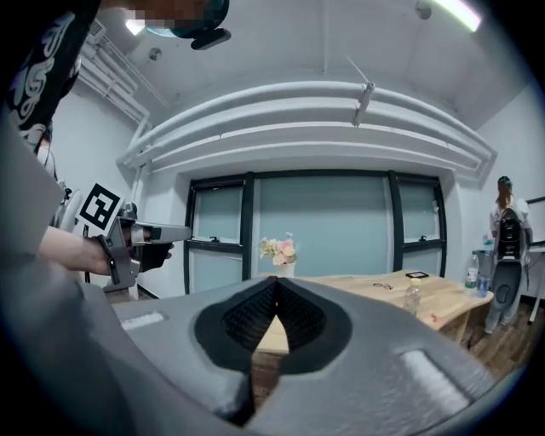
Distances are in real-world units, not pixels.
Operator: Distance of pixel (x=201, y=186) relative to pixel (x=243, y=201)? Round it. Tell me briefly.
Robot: Going straight from pixel (x=243, y=201) to pixel (x=201, y=186) covers 73 cm.
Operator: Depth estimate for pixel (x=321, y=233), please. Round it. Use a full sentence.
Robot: In this image, the depth of pixel (x=321, y=233) is roughly 136 cm.
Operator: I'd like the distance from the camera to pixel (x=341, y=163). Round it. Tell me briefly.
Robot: From the lens, pixel (x=341, y=163) is about 121 cm away.
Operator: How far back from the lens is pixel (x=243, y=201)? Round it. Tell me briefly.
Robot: The depth of pixel (x=243, y=201) is 150 cm.
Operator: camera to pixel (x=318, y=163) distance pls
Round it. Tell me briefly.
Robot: Along the camera's viewing axis, pixel (x=318, y=163) is 127 cm out.
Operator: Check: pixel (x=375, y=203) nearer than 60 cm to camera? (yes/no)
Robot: No
